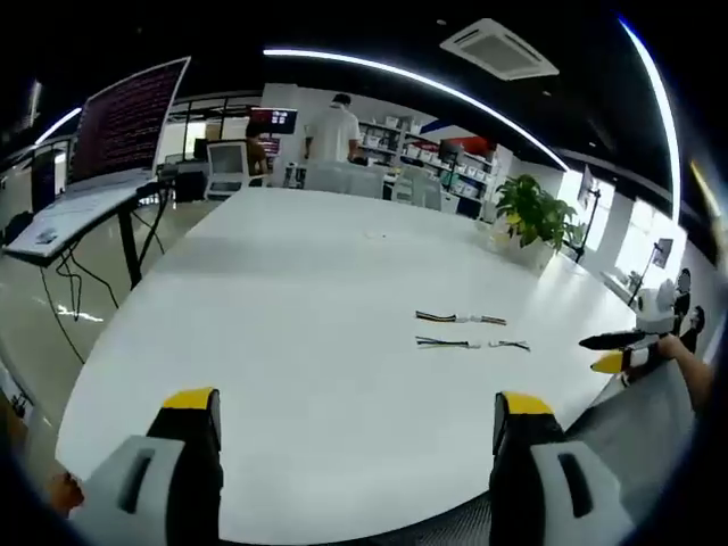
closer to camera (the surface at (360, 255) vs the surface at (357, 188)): the surface at (360, 255)
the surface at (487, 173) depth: 5.303 m
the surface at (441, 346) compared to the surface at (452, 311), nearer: the surface at (441, 346)
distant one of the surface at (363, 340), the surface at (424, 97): the surface at (424, 97)
